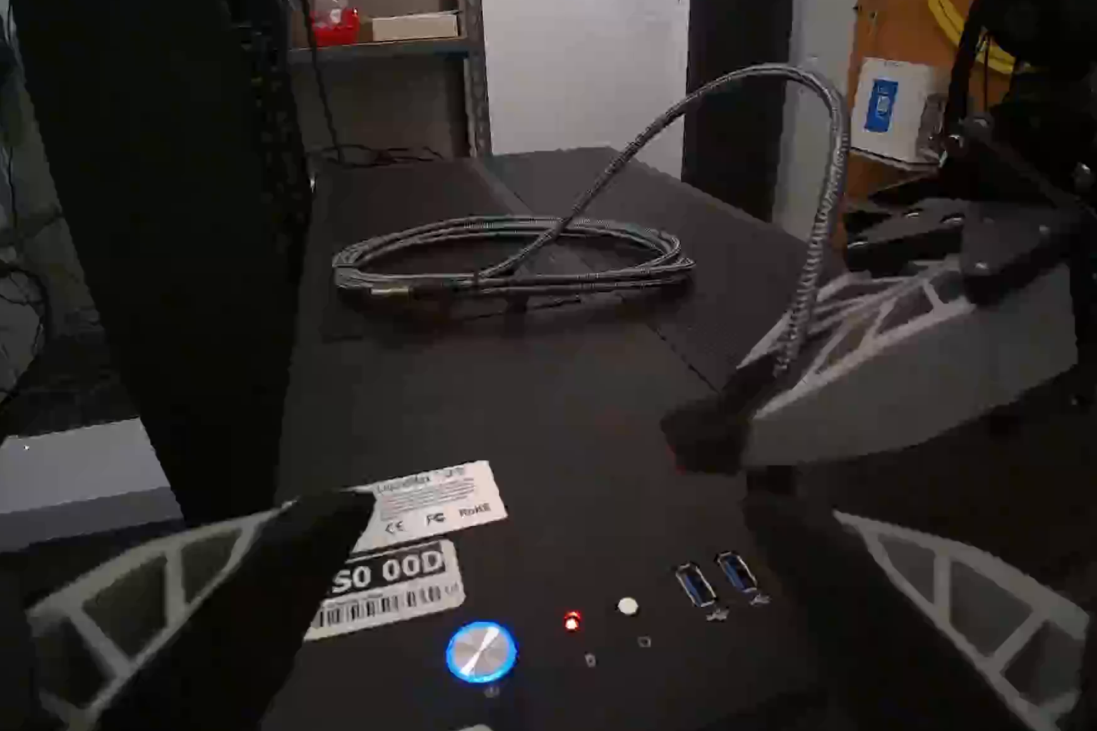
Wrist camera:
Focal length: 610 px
measured distance the round blue-lit button at column 483, row 650 to the workstation at column 460, row 541 (cm): 4
the round blue-lit button width across (cm): 2
closer to camera (the round blue-lit button vs the workstation): round blue-lit button
